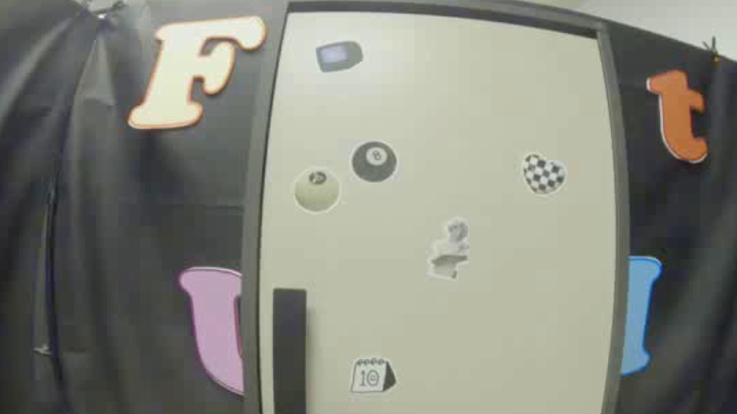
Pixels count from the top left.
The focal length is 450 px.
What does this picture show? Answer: A pale door in a dark frame, decorated with several stickers, stands in front of black fabric with large colourful letters on it.
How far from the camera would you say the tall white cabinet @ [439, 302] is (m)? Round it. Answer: 0.39 meters
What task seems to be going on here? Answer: The camera seems to be facing a closed door, possibly to open it, but no action is clearly visible.
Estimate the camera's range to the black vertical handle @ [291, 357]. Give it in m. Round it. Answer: 0.36 meters
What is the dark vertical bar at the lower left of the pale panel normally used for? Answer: It looks like a handle, which is used for pulling a door open or closed.
